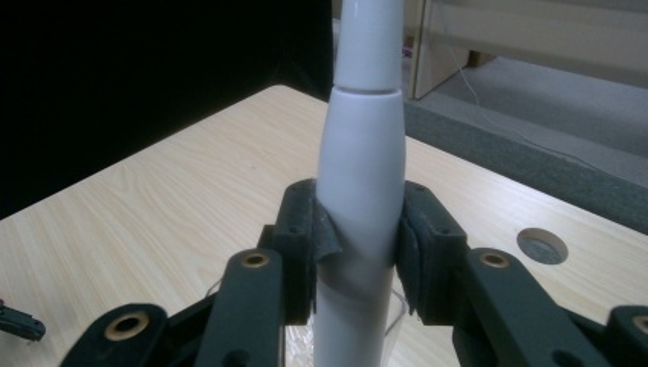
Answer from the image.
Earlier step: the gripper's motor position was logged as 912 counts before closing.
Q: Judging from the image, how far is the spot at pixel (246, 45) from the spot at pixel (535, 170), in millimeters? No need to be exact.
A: 1337 mm
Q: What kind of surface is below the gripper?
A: A light wood-grain tabletop.
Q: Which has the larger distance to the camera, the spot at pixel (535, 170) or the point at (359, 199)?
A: the spot at pixel (535, 170)
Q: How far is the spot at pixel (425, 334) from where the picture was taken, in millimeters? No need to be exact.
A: 299 mm
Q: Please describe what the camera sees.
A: A dark two-jawed gripper is closed around a smooth, pale, upright object that has a seam near its top. Below is a light wood-grain table with a round hole on the right, and a small black item sits at the left edge. The area behind the table is very dark on the left, with grey flooring and a thin cable on the right.
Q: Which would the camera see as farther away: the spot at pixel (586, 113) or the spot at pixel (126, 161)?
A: the spot at pixel (586, 113)
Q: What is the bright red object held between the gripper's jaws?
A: It's white or pale grey, not red; a smooth, rounded object.
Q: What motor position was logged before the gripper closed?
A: The logged motor position was 912 counts.
